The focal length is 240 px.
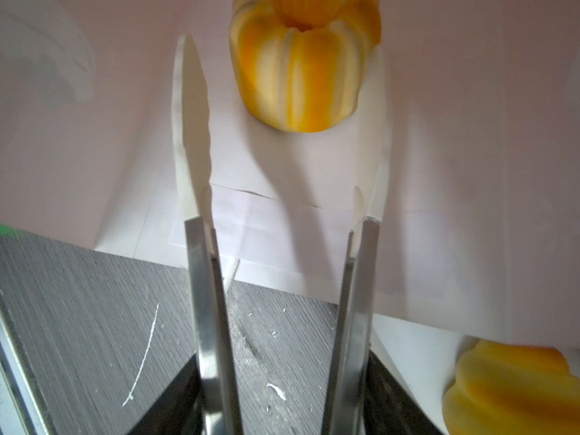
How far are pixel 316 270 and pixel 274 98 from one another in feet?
0.355

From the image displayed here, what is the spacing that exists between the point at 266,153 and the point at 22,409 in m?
0.286

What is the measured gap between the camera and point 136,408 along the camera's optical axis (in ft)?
0.609

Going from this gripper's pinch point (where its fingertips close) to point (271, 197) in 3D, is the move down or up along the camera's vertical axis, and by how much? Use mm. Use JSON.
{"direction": "up", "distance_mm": 65}

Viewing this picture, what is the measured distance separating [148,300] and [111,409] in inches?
3.35

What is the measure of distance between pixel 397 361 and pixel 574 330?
10.5 centimetres

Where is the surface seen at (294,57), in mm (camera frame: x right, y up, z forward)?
(2, 76, 124)

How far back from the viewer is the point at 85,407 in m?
0.192

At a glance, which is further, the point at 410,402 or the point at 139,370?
the point at 139,370

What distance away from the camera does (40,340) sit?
0.662 ft

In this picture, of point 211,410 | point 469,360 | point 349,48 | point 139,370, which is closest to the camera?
point 211,410

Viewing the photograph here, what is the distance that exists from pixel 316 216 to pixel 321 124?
2.31 inches

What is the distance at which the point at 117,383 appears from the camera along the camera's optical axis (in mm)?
189

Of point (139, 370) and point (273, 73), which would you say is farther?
point (139, 370)

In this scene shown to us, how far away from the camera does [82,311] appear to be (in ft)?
0.650

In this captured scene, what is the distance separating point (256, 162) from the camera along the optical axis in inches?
7.05

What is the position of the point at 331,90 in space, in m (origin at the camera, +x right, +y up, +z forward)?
(0.022, 0.064, 0.132)

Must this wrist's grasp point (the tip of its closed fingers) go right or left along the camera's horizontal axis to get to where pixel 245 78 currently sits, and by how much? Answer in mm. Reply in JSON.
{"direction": "left", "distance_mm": 22}

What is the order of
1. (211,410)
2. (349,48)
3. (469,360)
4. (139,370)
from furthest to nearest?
1. (139,370)
2. (469,360)
3. (349,48)
4. (211,410)

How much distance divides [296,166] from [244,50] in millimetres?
73

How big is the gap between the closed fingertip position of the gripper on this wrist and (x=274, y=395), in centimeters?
10.4

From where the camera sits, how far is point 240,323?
17.9 centimetres

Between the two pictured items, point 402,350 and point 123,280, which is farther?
point 123,280

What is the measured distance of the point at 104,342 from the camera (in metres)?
0.193

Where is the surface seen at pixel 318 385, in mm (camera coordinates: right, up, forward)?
(20, -109, 169)

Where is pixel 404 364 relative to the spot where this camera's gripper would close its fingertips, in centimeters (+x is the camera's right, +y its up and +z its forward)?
(7.8, -3.9, 6.7)

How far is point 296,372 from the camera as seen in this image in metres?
0.172
